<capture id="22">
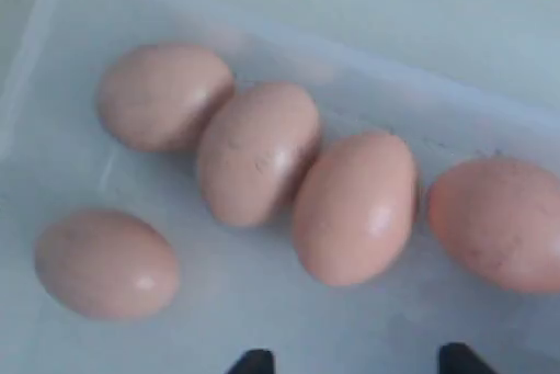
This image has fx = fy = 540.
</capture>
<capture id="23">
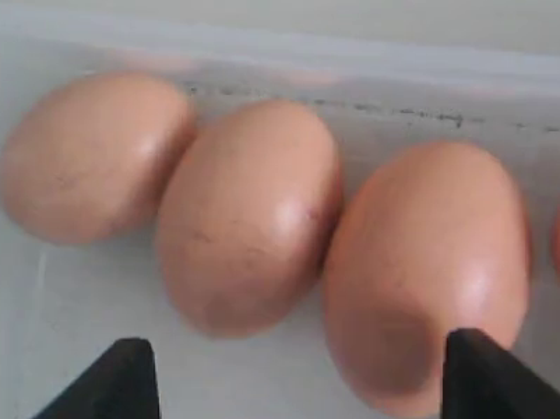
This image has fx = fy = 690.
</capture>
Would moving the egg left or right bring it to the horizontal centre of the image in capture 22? right
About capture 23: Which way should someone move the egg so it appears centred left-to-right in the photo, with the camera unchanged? left
